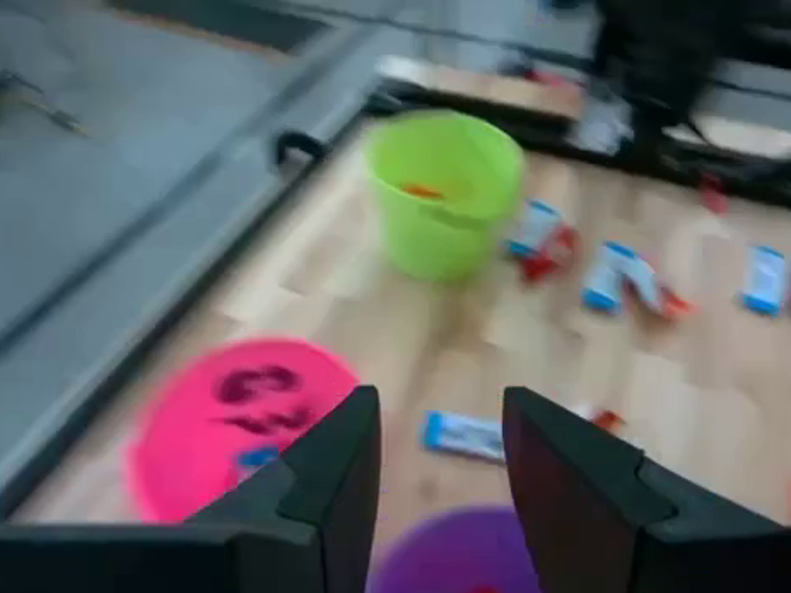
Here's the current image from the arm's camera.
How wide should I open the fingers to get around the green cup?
13.1 centimeters

